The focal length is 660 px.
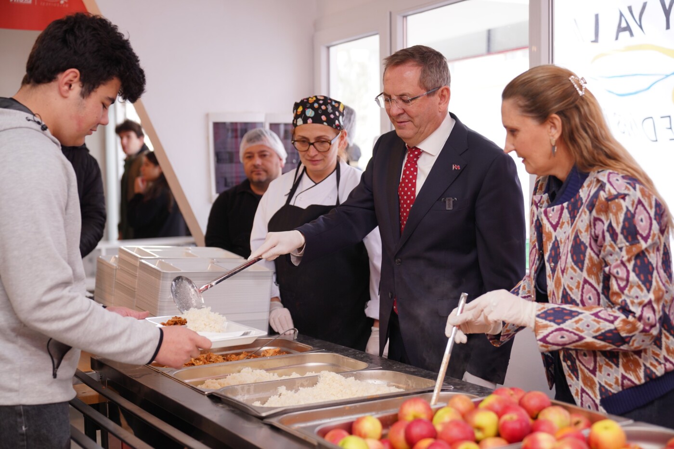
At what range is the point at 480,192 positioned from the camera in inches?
86.7

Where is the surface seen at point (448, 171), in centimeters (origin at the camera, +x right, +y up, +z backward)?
(38, 18, -225)

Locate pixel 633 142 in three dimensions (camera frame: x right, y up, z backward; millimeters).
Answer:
(1189, 330, -2658)

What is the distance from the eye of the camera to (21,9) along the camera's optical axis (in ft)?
11.9

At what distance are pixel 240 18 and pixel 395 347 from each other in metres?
2.71

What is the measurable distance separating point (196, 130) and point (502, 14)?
6.61 ft

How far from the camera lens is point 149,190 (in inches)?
271

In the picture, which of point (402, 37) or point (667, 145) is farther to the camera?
point (402, 37)

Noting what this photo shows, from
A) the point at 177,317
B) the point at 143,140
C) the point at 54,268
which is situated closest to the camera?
the point at 54,268

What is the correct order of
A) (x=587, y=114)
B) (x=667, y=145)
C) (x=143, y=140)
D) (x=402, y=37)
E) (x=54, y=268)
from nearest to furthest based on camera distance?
(x=54, y=268), (x=587, y=114), (x=667, y=145), (x=402, y=37), (x=143, y=140)

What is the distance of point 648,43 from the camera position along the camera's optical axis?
2.55 m

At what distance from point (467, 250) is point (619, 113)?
1.00 meters

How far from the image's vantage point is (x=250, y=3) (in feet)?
14.0

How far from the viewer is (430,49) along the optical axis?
235 cm

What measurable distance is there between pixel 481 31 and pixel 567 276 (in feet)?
6.74

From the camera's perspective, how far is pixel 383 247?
7.82 feet

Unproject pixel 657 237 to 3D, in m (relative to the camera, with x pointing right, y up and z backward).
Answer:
(0.70, -0.03, -1.45)

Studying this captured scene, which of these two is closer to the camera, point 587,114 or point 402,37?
point 587,114

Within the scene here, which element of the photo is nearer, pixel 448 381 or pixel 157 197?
pixel 448 381

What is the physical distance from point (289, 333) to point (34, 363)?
1.17 metres

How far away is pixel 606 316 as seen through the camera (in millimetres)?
1438

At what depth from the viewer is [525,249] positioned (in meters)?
2.29

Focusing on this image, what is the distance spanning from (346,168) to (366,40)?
57.1 inches
